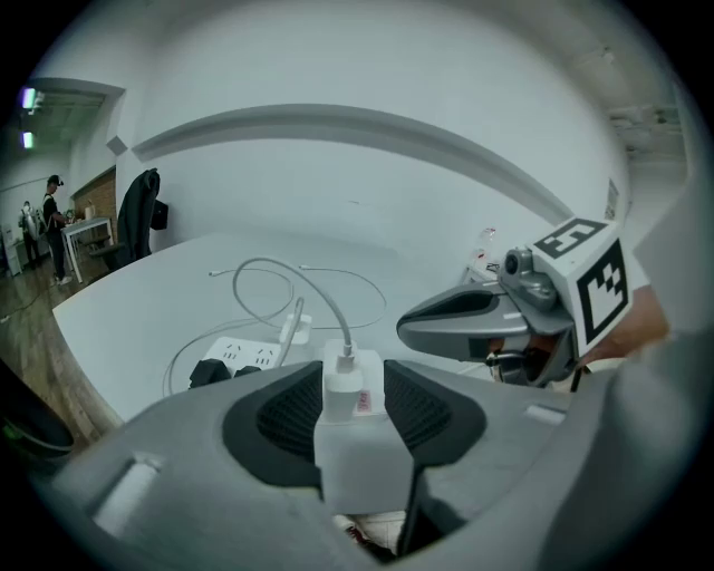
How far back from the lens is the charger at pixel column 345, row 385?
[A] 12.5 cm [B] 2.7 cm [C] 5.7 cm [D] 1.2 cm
A
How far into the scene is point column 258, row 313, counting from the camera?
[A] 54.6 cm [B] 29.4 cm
B
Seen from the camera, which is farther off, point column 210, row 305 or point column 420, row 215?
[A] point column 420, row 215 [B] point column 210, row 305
A
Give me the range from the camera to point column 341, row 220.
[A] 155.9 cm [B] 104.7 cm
B
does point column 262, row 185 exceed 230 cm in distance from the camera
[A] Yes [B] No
B
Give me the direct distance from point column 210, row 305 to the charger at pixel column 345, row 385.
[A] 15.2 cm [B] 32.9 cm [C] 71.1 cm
B
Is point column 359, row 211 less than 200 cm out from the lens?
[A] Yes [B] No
A
